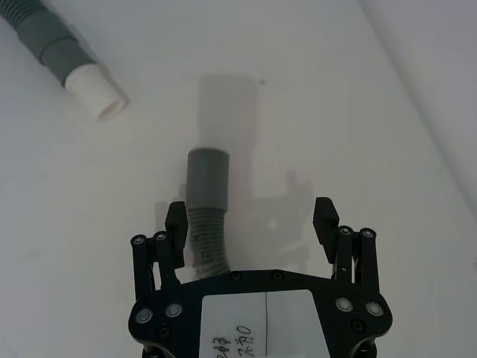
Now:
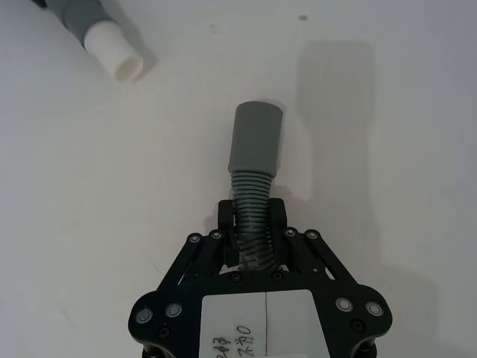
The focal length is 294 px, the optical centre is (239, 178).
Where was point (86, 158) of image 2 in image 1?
[36, 181]
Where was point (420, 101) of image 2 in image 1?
[344, 180]
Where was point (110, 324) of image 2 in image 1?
out of view
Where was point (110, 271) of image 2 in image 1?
[54, 312]
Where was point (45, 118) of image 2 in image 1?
out of view
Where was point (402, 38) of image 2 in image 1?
[336, 130]
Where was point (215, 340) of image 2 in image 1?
on the gripper
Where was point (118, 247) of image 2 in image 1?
[68, 285]
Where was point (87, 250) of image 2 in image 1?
[24, 289]
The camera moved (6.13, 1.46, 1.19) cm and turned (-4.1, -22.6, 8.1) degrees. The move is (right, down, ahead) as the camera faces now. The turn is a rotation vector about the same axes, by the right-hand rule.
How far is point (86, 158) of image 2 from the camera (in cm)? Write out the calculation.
Match in image 1: (36, 181)
Lens distortion: small
Without the rotation = (36, 181) rotated by (4.1, 22.6, -8.1) degrees = (177, 178)
Shift in x = 177 - 86 = 91 px
Pixels from centre = 177 - 239 = -62 px
Depth = (focal length × move right - pixels from centre × move ahead) / shift = (294 × 6.13 - (-62) × 1.19) / 91 = (1802.22 - (-73.78)) / 91 = 1876 / 91 = 20.6 cm
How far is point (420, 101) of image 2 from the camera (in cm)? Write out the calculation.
Match in image 1: (344, 180)
Lens distortion: small
Without the rotation = (344, 180) rotated by (4.1, 22.6, -8.1) degrees = (504, 128)
Shift in x = 504 - 420 = 84 px
Pixels from centre = 504 - 239 = 265 px
Depth = (focal length × move right - pixels from centre × move ahead) / shift = (294 × 6.13 - 265 × 1.19) / 84 = (1802.22 - 315.35) / 84 = 1486.87 / 84 = 17.7 cm
